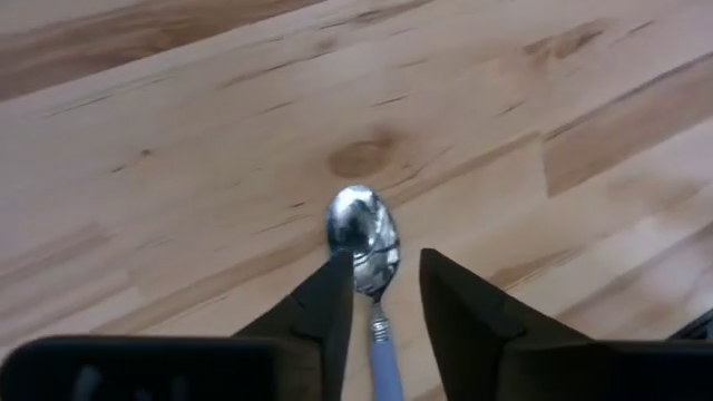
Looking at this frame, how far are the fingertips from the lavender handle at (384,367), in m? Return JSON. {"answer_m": 0.11}
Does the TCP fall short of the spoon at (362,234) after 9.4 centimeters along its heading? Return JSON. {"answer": false}
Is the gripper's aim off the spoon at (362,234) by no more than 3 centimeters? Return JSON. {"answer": true}
